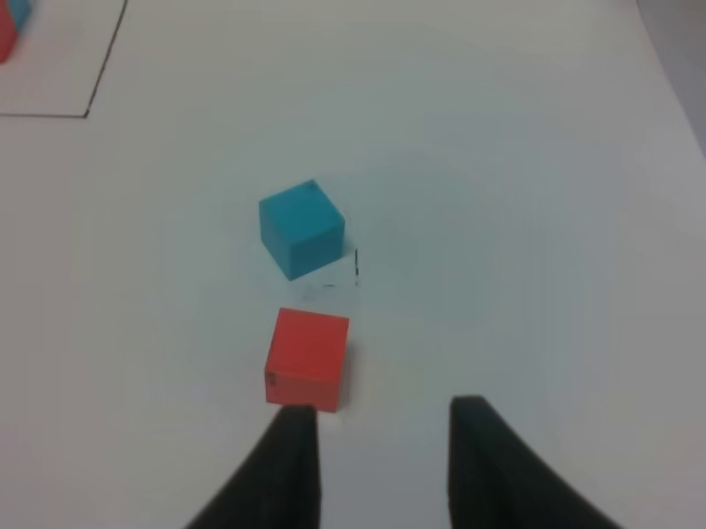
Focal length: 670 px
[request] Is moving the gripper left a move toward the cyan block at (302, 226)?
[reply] yes
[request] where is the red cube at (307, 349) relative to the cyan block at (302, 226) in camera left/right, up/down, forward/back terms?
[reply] 0.6 centimetres to the right / 7.0 centimetres down / 5.2 centimetres back
